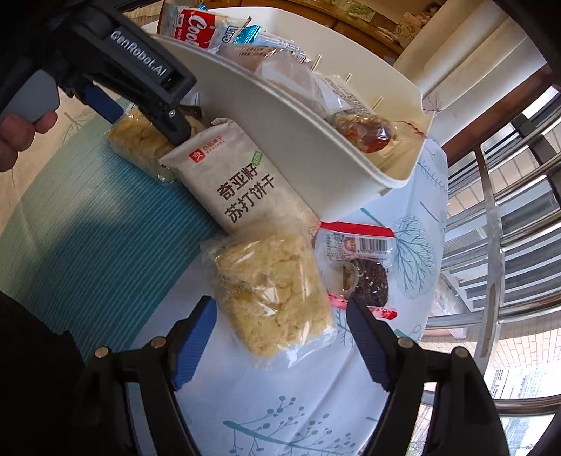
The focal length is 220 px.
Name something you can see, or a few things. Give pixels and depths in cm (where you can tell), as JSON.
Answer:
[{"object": "white soda cracker pack", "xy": [242, 186], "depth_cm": 13.8}, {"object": "dark cake", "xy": [361, 267], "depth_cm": 16.5}, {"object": "desk", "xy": [281, 421], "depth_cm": 12.5}, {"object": "window railing", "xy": [491, 246]}]

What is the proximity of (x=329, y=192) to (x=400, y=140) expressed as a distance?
89 mm

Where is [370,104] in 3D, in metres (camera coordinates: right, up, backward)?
(0.138, 0.213, -0.260)

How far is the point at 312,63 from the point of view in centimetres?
26.0

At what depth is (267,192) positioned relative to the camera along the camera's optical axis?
0.480 ft

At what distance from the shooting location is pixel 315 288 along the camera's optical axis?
0.13 meters

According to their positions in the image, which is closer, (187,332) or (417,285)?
(187,332)

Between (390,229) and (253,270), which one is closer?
(253,270)

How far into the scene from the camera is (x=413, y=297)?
192 mm

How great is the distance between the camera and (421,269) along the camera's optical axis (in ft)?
0.67

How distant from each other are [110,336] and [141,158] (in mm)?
137

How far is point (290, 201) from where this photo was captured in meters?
0.15

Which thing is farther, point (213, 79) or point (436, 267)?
point (436, 267)

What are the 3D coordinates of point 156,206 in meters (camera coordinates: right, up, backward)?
(-0.099, 0.028, -0.148)

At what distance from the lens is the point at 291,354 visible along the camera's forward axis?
0.12 metres

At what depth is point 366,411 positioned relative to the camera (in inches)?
5.59

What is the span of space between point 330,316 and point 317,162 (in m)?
0.10

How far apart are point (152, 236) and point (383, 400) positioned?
25.3 cm
